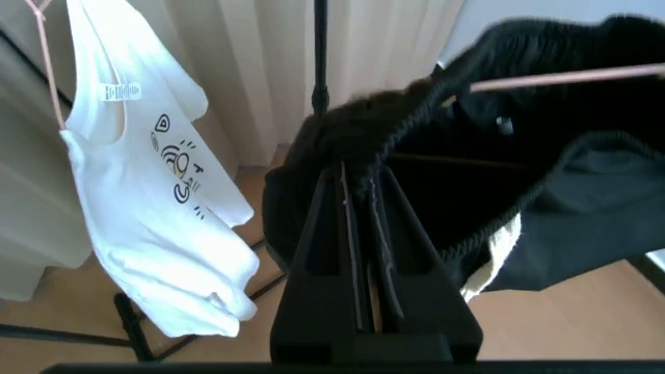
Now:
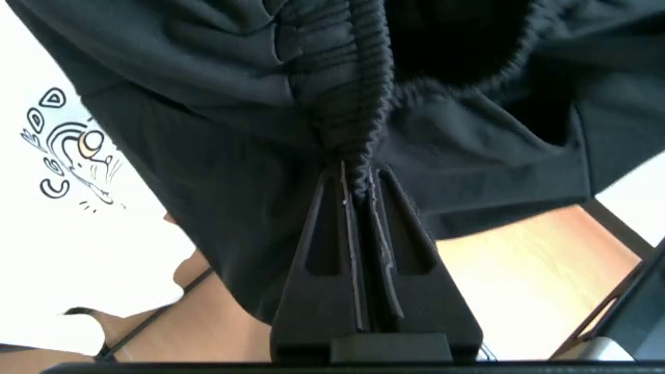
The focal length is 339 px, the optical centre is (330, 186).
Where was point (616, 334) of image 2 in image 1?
out of view
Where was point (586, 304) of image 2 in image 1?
out of view
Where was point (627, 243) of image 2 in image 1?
out of view
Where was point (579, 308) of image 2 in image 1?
out of view
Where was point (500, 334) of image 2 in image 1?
out of view
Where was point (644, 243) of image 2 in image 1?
out of view
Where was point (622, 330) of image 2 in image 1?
out of view
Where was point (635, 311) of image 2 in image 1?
out of view
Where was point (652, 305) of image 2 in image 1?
out of view
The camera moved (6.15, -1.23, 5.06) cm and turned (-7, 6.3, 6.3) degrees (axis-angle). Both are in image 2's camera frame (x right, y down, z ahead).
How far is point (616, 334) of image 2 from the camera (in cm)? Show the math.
Same point in image 1: out of view, so can't triangulate
Depth by eye ≈ 36.9 cm
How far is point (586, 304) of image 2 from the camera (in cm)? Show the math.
Same point in image 1: out of view, so can't triangulate
Depth by eye ≈ 130.1 cm
